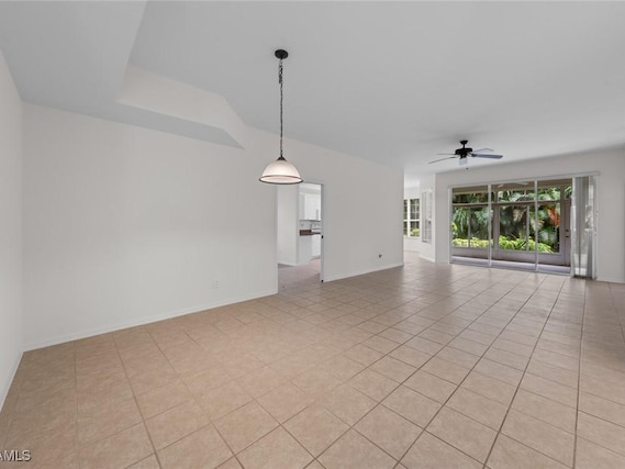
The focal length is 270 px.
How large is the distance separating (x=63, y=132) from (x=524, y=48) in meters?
4.59

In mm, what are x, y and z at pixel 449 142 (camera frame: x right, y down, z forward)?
(2657, -1786, 5278)

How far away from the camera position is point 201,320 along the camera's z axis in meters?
3.48

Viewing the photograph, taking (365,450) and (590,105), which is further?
(590,105)

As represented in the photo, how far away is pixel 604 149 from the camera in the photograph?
19.2 feet

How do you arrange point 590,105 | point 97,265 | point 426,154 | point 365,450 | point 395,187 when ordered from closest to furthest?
point 365,450
point 97,265
point 590,105
point 426,154
point 395,187

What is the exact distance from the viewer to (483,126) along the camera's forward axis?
175 inches

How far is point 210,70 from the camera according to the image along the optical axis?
2.76 meters

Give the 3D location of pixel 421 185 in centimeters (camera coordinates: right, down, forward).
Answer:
(398, -181, 998)

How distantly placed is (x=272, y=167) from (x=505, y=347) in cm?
297

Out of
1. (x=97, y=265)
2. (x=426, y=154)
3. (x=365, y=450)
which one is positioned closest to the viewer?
(x=365, y=450)

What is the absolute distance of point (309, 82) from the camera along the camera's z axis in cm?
299

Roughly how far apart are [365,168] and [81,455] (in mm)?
6589

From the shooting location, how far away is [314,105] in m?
3.62

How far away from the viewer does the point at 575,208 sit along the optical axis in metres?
6.36

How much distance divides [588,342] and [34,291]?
18.9ft

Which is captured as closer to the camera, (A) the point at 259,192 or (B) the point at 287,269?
(A) the point at 259,192

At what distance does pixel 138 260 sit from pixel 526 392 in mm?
4073

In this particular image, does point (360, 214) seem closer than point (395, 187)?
Yes

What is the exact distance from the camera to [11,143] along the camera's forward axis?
2.22 meters

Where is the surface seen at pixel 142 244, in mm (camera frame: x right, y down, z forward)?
(-2154, 128, 3338)

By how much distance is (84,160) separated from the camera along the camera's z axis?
2.92 metres

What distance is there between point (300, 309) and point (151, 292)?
201 cm
